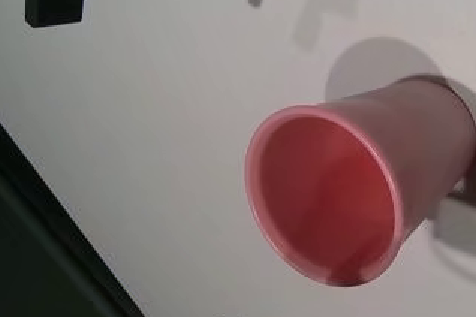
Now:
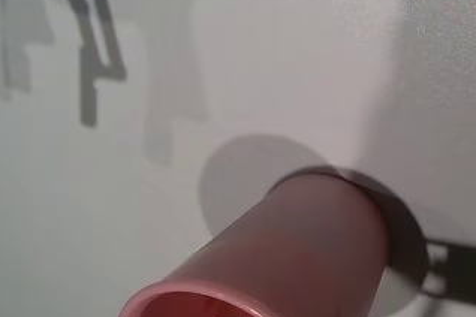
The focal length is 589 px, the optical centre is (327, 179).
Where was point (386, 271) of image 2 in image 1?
[461, 181]
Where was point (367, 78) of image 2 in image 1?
out of view
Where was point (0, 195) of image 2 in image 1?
[165, 52]
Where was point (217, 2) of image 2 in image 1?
out of view
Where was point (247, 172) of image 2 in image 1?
[373, 70]
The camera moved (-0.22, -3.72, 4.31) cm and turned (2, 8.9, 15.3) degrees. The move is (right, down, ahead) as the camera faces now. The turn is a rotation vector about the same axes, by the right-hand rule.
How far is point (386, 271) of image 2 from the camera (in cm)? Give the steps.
In image 1: (461, 181)
Lens distortion: small
Without the rotation = (461, 181) rotated by (-2, -8.9, -15.3) degrees = (367, 178)
Disparity in y = 178 - 271 = -93 px
Pixels from centre = 178 - 179 = -1 px
Depth = (focal length · move down - pixels from centre · move ahead) / disparity = (589 · (-3.72) - (-1) · 4.31) / (-93) = (-2191.08 - (-4.31)) / (-93) = -2186.77 / (-93) = 23.5 cm
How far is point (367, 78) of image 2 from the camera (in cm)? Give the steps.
In image 1: out of view, so can't triangulate
Depth by eye ≈ 19.5 cm
